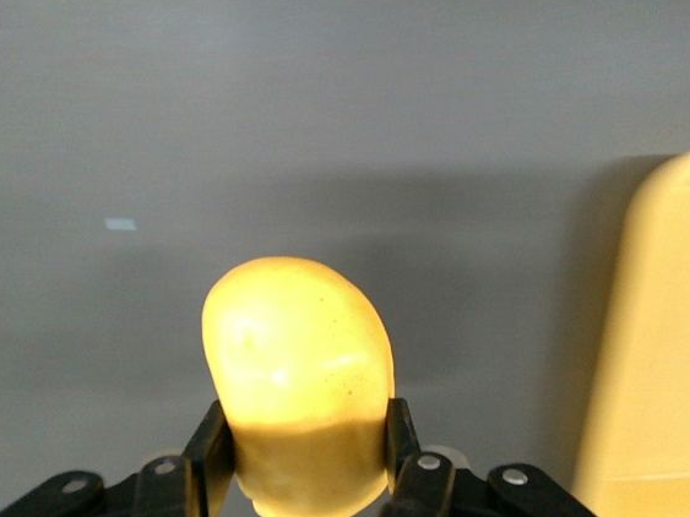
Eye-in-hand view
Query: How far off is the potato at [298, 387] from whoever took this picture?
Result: Approximately 125 mm.
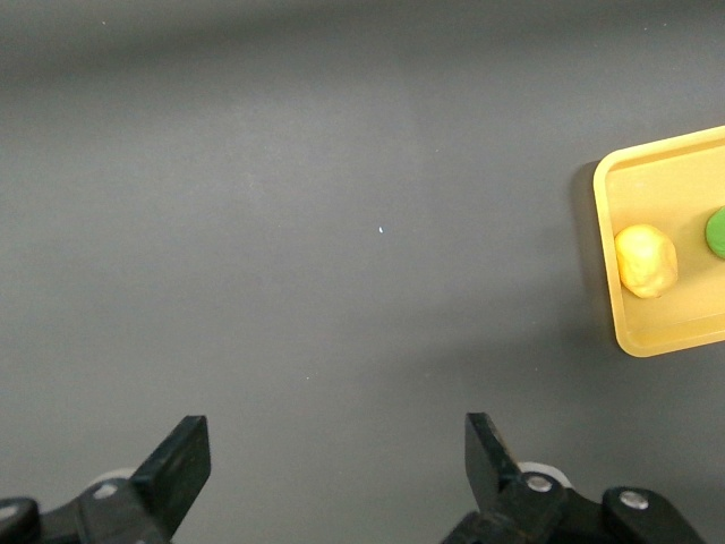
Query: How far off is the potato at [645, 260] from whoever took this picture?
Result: Approximately 514 mm.
